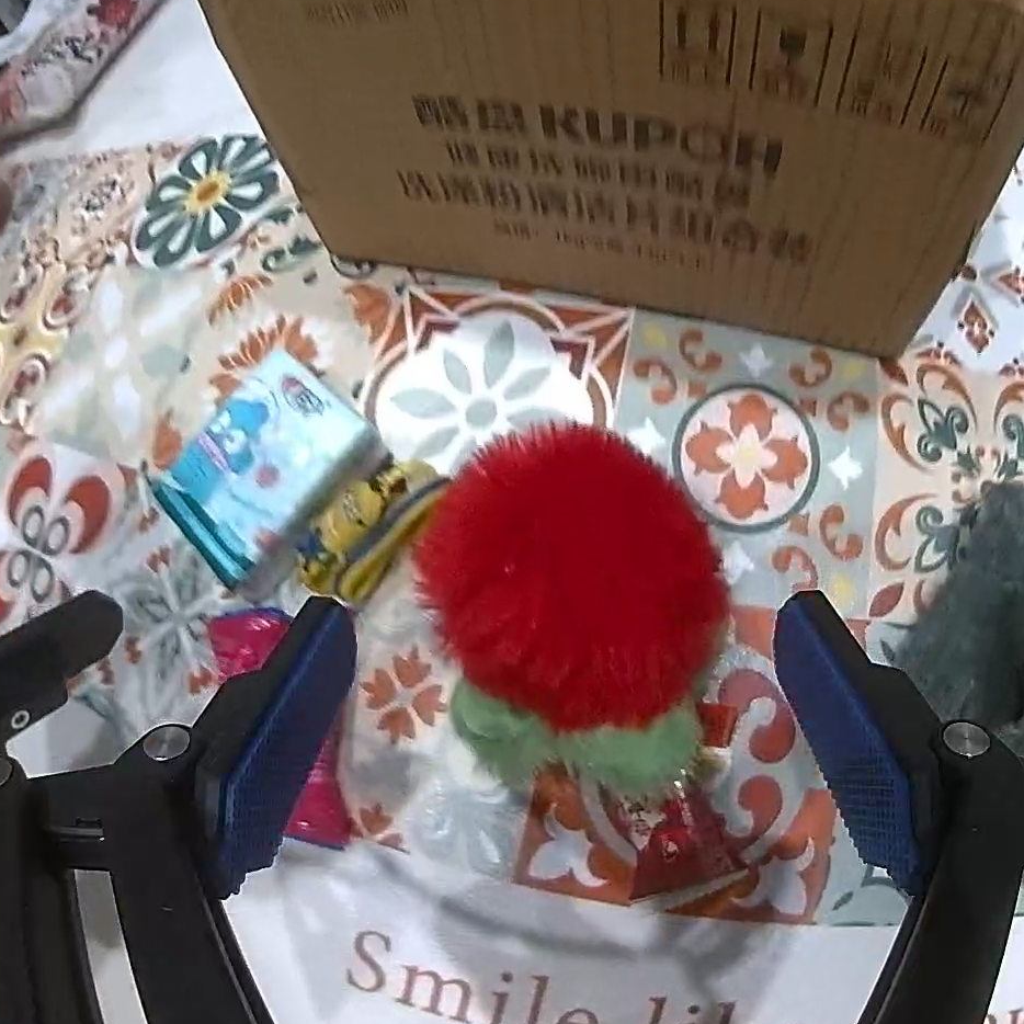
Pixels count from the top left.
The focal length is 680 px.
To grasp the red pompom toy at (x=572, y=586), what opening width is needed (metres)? approximately 0.075 m
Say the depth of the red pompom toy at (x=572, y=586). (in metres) approximately 0.142 m
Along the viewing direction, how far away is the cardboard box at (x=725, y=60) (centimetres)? approximately 13.7 cm
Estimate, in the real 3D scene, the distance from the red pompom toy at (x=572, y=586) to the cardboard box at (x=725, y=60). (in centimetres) approximately 12.3 cm
